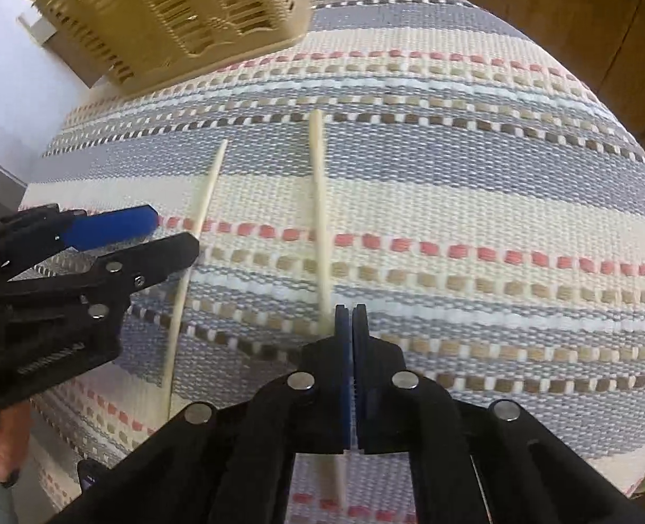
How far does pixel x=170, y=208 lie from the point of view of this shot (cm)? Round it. 19 centimeters
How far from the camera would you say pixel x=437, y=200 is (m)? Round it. 0.15 meters
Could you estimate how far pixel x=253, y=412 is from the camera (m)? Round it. 0.07 meters
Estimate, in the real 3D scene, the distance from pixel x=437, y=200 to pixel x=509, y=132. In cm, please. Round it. 6 centimeters
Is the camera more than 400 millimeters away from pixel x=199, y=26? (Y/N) N
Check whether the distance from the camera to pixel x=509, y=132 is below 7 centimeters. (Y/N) N
